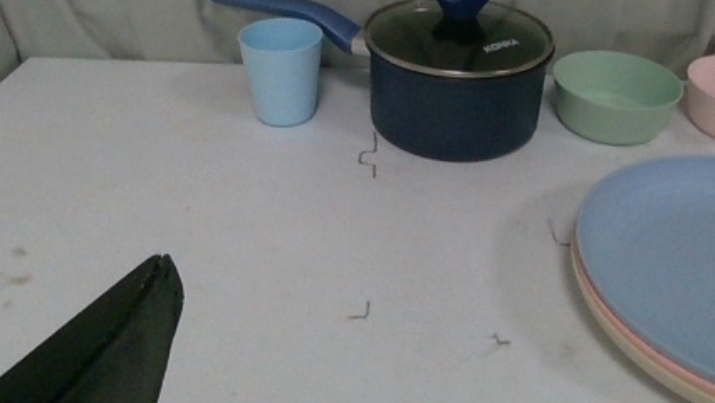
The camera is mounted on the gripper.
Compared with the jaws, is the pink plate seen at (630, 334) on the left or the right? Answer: Right.
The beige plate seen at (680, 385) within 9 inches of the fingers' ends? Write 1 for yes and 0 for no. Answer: 0
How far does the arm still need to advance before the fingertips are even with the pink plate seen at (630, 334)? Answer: ~19.0 centimeters.
